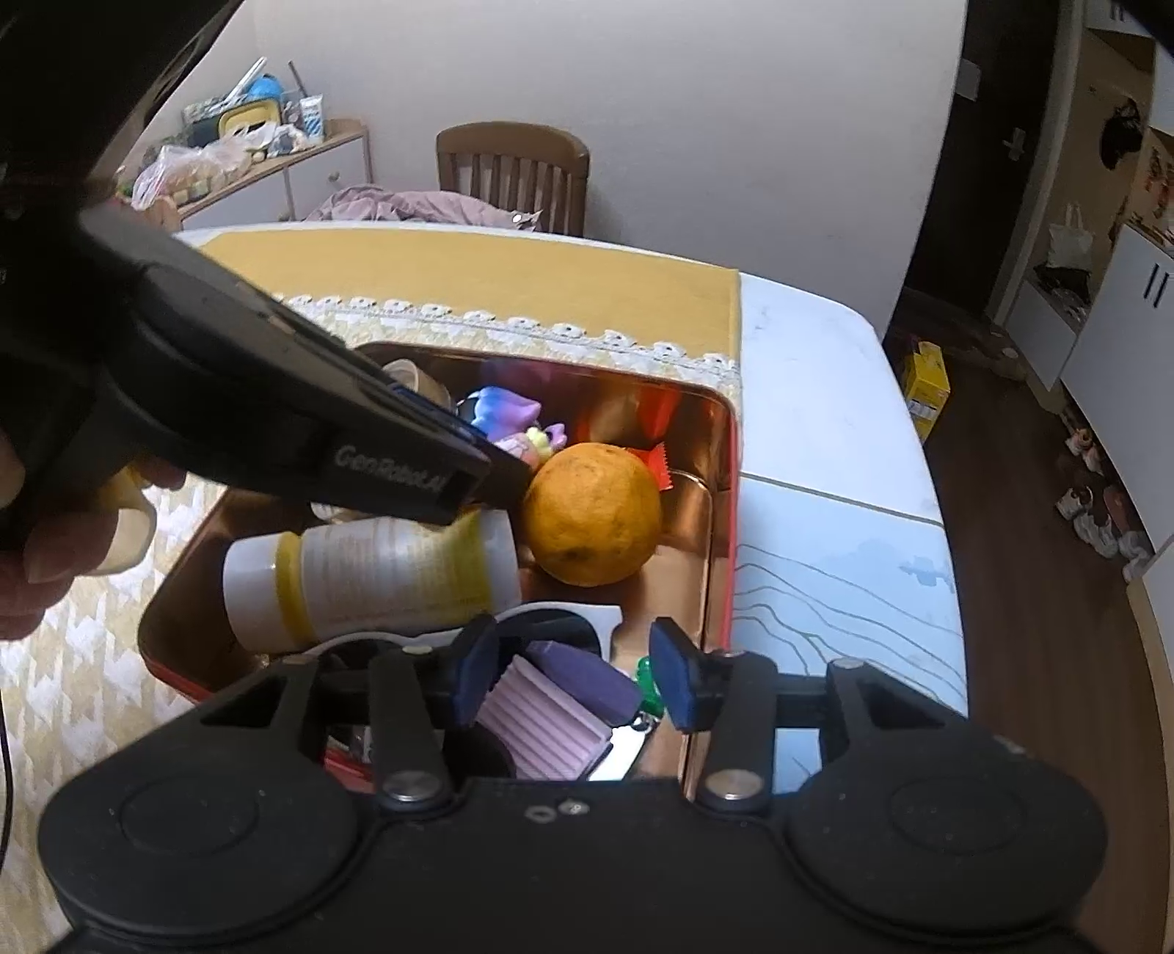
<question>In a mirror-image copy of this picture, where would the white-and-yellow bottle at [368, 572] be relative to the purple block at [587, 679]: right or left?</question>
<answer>Right</answer>
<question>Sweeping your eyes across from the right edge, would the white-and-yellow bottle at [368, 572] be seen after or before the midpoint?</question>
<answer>After</answer>
